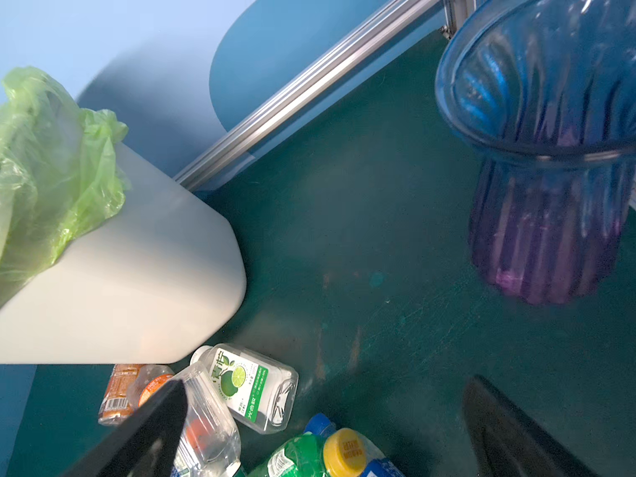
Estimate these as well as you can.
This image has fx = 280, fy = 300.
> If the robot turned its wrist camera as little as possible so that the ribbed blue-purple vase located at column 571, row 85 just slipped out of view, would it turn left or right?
Left.
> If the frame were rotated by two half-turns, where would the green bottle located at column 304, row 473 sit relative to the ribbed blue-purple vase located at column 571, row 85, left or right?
Left.
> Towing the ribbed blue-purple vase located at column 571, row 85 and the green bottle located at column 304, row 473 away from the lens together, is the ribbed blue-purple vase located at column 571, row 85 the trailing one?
Yes.
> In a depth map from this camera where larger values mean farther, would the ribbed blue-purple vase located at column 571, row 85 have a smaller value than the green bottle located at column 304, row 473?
Yes.
